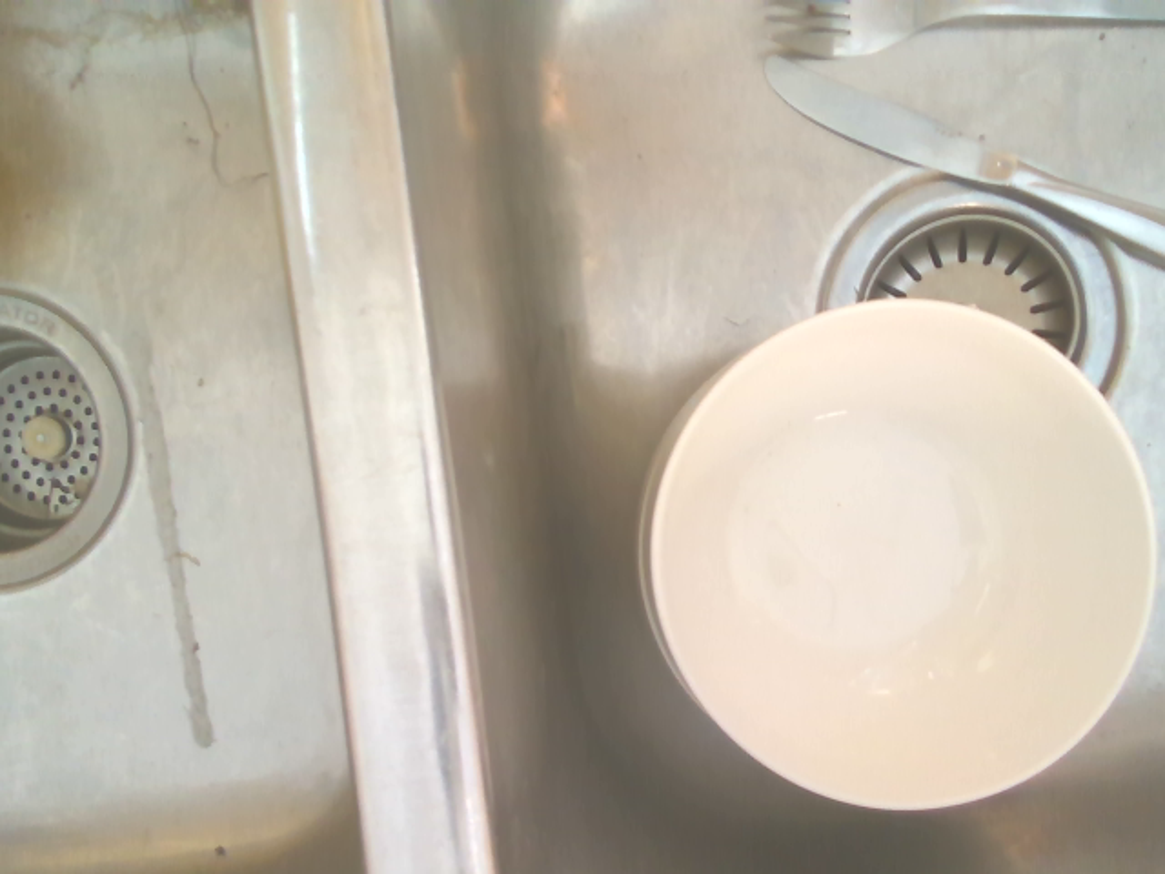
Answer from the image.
What's the 3D distance the knife located at (876, 122) to the round drain strainer located at (985, 263)?
0.067 meters
Exceeds 0.11 meters in width: the white bowl? (yes/no)
Yes
Tell me how far into the scene the knife sits, measured from the camera.
0.417 meters
